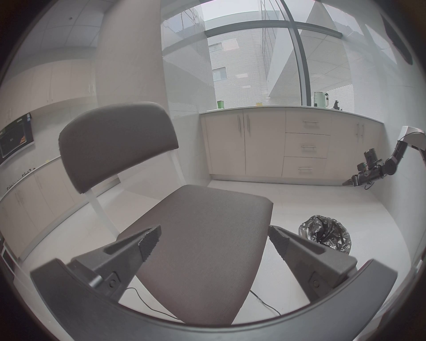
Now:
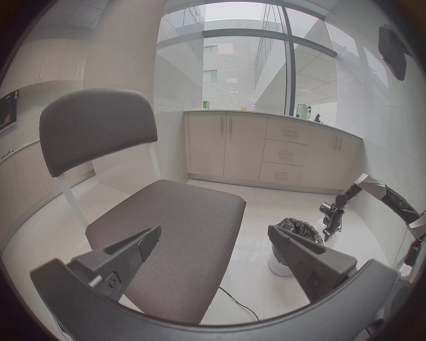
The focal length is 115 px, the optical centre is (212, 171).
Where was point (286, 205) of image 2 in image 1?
[313, 200]
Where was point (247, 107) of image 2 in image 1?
[261, 101]
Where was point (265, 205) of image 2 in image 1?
[291, 201]
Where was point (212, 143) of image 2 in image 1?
[231, 143]
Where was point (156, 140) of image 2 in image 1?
[177, 147]
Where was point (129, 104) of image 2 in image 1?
[147, 116]
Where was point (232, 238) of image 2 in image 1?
[262, 242]
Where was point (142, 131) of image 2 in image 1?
[162, 140]
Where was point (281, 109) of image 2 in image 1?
[297, 99]
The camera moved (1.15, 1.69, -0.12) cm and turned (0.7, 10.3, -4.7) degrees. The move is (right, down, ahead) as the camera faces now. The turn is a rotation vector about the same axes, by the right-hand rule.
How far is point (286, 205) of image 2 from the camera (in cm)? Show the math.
Same point in image 1: (313, 200)
Lens distortion: too large to triangulate
Depth ≈ 96.2 cm
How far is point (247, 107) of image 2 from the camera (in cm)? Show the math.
Same point in image 1: (261, 101)
Lens distortion: too large to triangulate
Depth ≈ 143.2 cm
